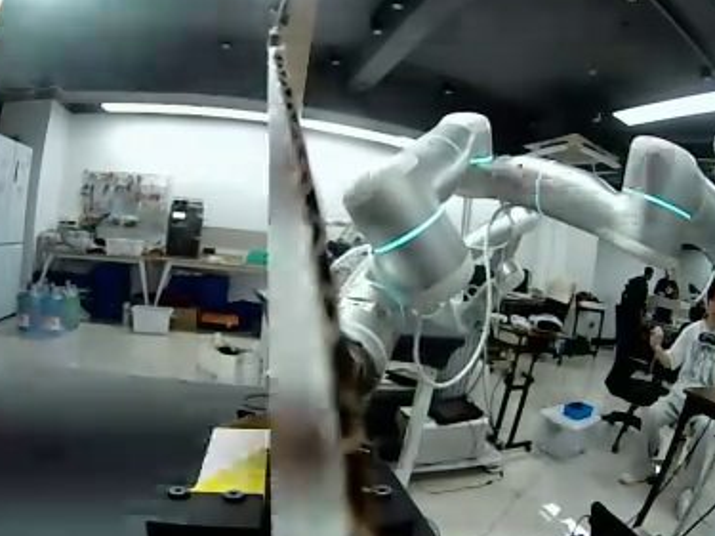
I'm trying to tell which is farther from the camera, point x=515, y=42 or point x=60, y=435.
point x=515, y=42
Say the depth of point x=4, y=111.
about 3.2 m
Which one is closer up, point x=494, y=33 or point x=431, y=515?
point x=431, y=515
depth from camera for point x=511, y=113
about 5.2 m
How far off is point x=540, y=56 from whoever took this picture?
about 3.5 m
